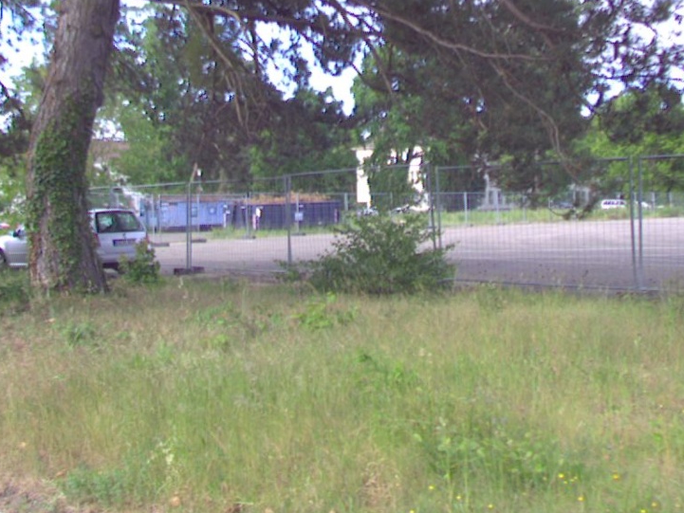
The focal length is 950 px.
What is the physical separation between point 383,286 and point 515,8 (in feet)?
13.4

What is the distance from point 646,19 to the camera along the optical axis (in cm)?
894

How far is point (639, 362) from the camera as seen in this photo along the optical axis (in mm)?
7075

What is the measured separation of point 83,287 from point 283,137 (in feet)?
22.9

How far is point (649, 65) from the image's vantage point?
10201 mm

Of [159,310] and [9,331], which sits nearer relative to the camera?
[9,331]

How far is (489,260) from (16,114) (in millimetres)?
13192

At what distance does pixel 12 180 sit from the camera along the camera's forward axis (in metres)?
18.1

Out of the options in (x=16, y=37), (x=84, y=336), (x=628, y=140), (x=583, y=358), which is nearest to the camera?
(x=583, y=358)

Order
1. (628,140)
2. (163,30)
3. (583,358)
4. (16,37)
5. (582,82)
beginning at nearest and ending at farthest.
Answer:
(583,358) → (582,82) → (628,140) → (16,37) → (163,30)

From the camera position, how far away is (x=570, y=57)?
1014 cm

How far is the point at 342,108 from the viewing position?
61.3 ft

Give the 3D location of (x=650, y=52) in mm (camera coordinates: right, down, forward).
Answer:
(3156, -2039, 9693)

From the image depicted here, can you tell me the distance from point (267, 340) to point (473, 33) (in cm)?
481

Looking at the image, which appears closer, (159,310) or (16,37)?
(159,310)

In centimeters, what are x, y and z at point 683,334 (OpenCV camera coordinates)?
(290, 63, 819)

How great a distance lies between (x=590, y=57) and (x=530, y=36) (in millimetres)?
719

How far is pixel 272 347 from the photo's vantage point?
7.78 m

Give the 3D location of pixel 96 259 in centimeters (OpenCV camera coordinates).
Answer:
(-309, 3, 1183)

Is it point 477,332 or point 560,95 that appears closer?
point 477,332

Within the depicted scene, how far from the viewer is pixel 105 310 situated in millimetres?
10805

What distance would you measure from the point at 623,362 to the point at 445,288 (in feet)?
21.4

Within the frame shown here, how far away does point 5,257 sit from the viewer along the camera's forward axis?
2024cm
